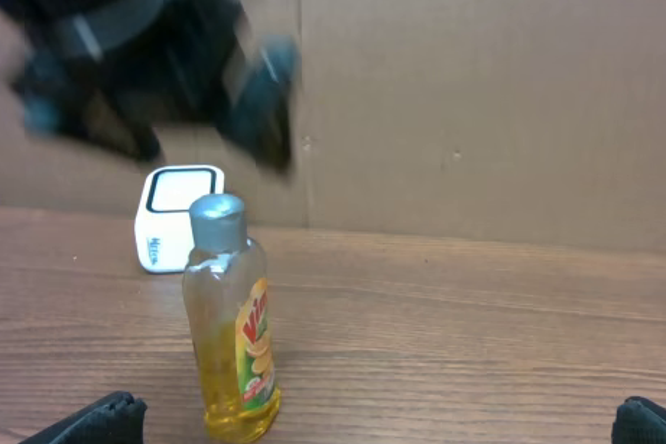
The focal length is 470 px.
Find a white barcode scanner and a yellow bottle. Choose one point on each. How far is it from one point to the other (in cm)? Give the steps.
White barcode scanner: pixel (178, 184), depth ≈ 54.7 cm
Yellow bottle: pixel (226, 269), depth ≈ 27.1 cm
Difference in the image plane ≈ 17.6 cm
Depth difference = 54.7 − 27.1 = 27.6 cm
Straight-line distance = √(difference in the image plane² + depth difference²) = √(17.6² + 27.6²) = 32.7 cm
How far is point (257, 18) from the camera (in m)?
0.543
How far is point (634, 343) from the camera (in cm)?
43.2
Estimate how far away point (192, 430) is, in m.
0.323
